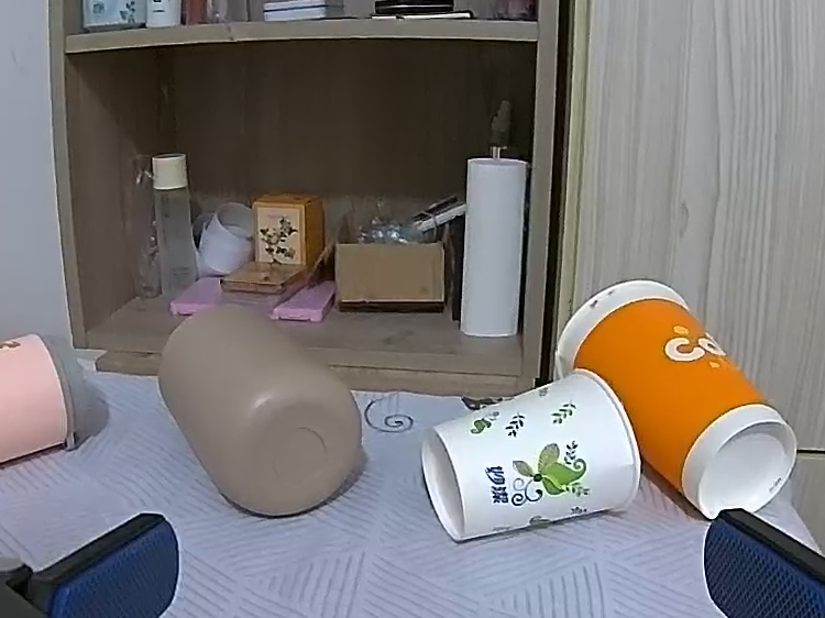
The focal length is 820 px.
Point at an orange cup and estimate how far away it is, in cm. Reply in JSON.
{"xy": [707, 428], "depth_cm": 36.4}
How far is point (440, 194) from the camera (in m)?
1.003
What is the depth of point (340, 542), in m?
0.355
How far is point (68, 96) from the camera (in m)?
0.735
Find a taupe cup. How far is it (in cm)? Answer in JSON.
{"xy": [273, 428], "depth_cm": 34.7}
